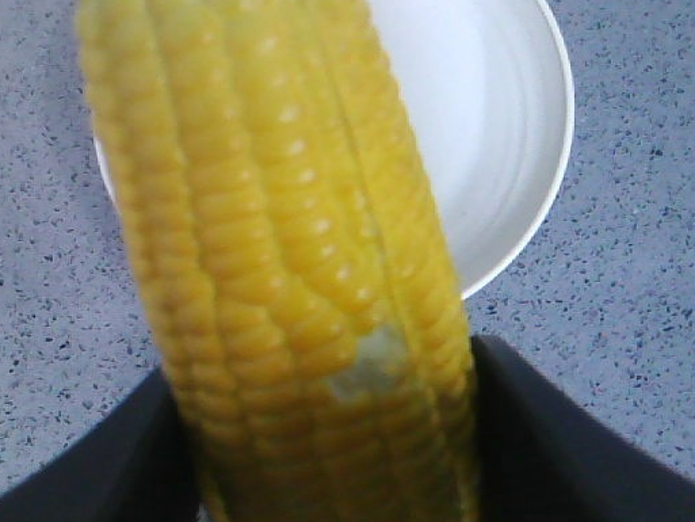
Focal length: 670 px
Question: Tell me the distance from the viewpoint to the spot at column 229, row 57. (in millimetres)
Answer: approximately 79 mm

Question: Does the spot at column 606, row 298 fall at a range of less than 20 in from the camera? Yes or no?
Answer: yes

